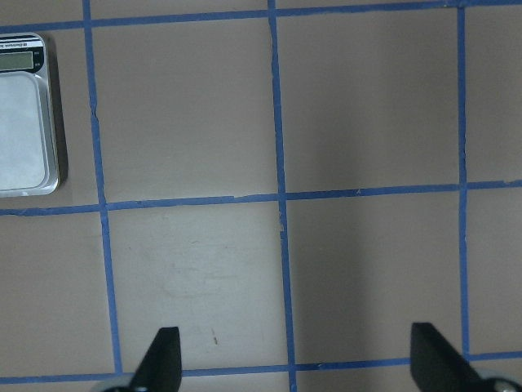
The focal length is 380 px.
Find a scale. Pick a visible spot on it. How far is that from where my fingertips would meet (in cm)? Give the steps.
Where the fingertips would meet: pixel (292, 333), depth ≈ 16.0 cm
Scale: pixel (31, 122), depth ≈ 46.3 cm
Ahead = object depth − fingertip depth = 46.3 − 16.0 = 30.3 cm
Right of the fingertips ≈ -29.7 cm
Down from the fingertips ≈ -15.0 cm
Straight-line distance = √(ahead² + right² + down²) = √(30.3² + (-29.7)² + (-15.0)²) = 45.0 cm
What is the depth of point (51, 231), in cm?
51.1
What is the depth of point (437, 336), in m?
0.131
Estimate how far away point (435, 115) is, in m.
0.498
